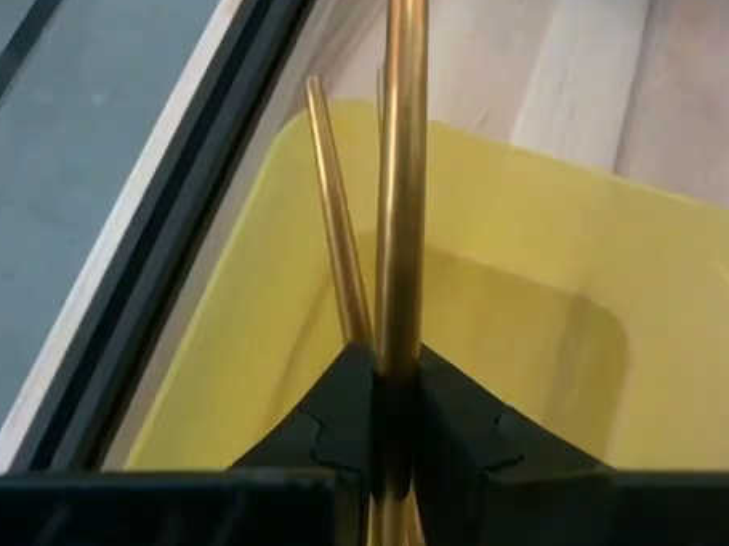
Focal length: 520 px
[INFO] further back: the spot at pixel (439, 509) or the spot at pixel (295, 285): the spot at pixel (295, 285)
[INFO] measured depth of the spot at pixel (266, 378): 18 centimetres
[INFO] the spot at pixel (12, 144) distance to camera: 119 centimetres
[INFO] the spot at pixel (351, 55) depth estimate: 21 centimetres
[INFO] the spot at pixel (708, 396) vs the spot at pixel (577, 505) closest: the spot at pixel (577, 505)
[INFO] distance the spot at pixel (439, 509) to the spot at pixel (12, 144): 144 centimetres
